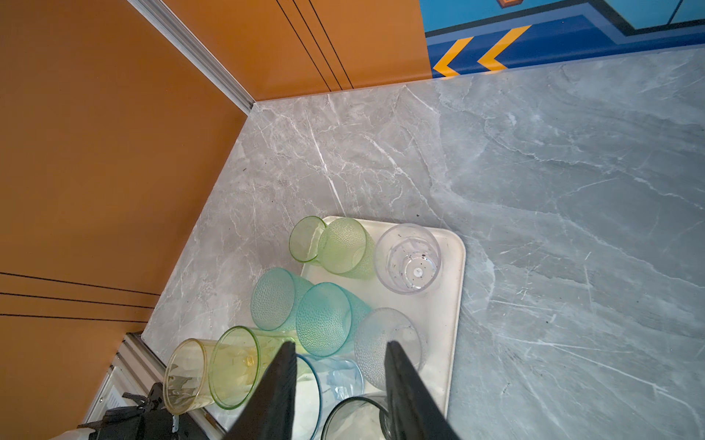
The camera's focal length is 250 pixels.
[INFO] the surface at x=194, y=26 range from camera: 25.5 inches
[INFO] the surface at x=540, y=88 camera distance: 15.8 inches
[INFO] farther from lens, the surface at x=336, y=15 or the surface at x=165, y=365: the surface at x=165, y=365
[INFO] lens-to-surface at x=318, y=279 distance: 17.9 inches
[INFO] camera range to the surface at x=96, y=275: 23.2 inches
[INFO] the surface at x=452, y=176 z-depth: 16.4 inches
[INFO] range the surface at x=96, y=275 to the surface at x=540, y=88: 38.9 inches
